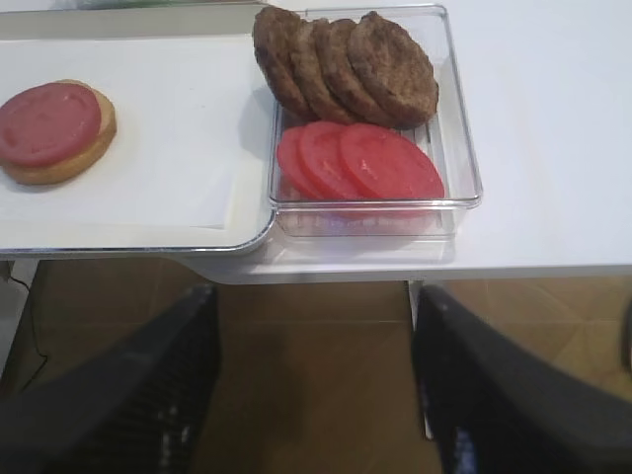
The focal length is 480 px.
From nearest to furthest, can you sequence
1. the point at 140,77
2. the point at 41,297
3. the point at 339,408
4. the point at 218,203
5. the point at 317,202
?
the point at 317,202
the point at 218,203
the point at 140,77
the point at 339,408
the point at 41,297

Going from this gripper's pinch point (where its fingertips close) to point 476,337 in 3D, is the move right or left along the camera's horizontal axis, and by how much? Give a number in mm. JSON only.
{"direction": "right", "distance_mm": 30}

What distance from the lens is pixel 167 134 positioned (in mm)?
393

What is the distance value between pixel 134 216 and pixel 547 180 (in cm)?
30.3

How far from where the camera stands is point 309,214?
0.308m

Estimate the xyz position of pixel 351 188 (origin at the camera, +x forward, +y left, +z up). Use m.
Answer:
(0.305, -0.020, 0.022)

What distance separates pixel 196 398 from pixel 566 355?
1245 millimetres

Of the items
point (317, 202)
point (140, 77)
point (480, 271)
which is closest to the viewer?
point (317, 202)

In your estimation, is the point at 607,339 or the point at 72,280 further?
the point at 72,280

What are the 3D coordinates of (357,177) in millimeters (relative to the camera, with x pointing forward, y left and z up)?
(305, -25, 28)

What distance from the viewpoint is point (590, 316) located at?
3.920ft

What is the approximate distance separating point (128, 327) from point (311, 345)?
0.460m

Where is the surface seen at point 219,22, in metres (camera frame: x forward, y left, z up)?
(0.448, 0.091, 0.185)

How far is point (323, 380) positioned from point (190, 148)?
0.874 meters

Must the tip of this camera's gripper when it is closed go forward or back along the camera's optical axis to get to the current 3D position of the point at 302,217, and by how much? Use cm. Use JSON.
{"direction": "forward", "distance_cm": 19.0}

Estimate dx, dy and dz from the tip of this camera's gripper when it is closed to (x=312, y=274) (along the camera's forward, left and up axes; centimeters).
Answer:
(20.6, 0.4, -1.0)

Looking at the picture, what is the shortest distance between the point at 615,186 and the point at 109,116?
0.386 metres

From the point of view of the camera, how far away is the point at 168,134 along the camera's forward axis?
0.393m

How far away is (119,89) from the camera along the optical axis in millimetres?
422

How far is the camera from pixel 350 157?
0.315 meters

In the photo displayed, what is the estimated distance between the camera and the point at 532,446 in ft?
0.205

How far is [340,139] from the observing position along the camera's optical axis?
12.88 inches

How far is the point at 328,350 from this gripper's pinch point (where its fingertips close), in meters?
1.089

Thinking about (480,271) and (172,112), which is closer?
(480,271)

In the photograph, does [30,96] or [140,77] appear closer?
[30,96]

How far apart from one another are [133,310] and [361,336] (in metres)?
0.582

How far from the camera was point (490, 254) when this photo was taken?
0.328 metres
